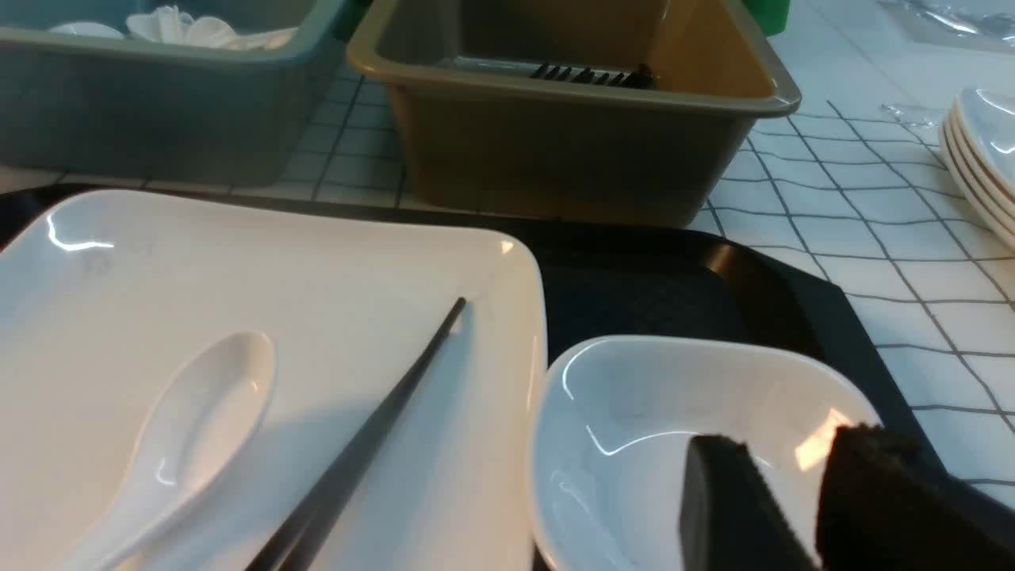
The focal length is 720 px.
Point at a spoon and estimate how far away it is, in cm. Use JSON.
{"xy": [191, 429], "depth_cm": 26.4}
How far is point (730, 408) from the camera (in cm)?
29.6
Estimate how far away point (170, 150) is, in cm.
40.2
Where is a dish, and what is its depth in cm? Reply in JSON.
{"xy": [634, 413], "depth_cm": 29.9}
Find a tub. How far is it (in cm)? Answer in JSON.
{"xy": [571, 159], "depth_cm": 39.3}
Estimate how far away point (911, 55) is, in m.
0.752
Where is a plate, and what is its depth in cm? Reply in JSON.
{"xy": [277, 317], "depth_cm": 33.8}
